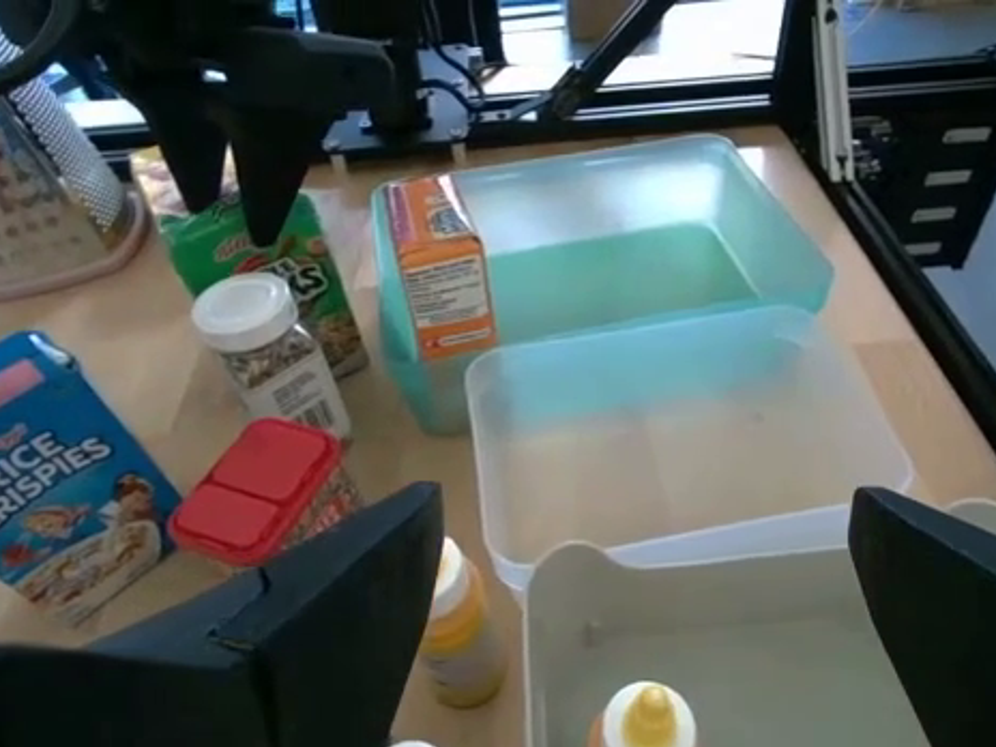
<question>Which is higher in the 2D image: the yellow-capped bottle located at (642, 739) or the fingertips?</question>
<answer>the fingertips</answer>
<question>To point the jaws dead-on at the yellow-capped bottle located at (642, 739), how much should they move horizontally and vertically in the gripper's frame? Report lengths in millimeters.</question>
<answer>right: 8 mm, then down: 105 mm</answer>
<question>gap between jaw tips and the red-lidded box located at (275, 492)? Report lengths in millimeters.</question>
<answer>222 mm</answer>
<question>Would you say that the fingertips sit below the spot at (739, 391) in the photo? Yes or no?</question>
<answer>yes</answer>
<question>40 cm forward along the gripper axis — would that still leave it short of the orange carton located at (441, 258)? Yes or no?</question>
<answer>no</answer>
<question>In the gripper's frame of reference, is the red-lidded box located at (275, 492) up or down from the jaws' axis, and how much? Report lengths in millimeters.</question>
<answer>down: 80 mm</answer>
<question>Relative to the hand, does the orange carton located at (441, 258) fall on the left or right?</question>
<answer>left</answer>
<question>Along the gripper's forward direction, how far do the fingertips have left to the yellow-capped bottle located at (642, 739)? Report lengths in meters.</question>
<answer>0.056 m</answer>
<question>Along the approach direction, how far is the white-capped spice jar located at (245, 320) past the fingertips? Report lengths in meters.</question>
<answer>0.219 m</answer>
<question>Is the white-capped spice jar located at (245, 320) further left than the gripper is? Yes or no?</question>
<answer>yes</answer>
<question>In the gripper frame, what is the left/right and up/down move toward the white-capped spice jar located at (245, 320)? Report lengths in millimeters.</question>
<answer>left: 167 mm, then down: 23 mm</answer>
